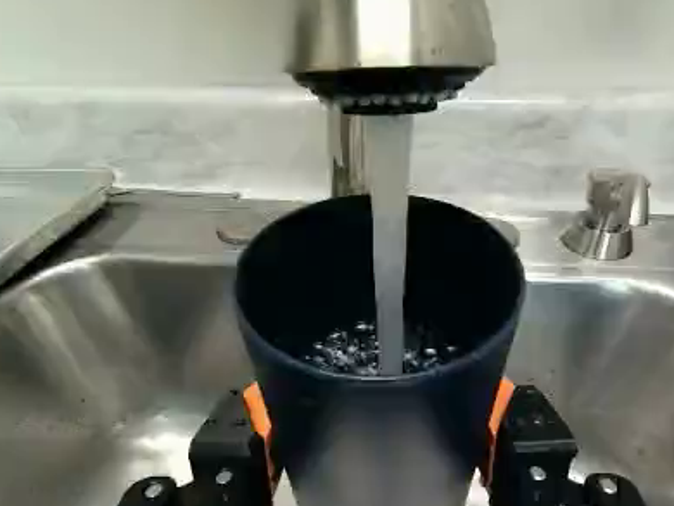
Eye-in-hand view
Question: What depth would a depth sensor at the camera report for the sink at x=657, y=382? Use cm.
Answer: ~28.4 cm

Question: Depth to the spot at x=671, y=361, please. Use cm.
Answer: ~27.3 cm

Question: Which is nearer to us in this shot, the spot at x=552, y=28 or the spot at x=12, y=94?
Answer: The spot at x=552, y=28

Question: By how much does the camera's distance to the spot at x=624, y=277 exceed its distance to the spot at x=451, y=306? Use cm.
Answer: ~15.6 cm

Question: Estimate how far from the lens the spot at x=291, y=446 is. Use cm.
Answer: ~10.0 cm

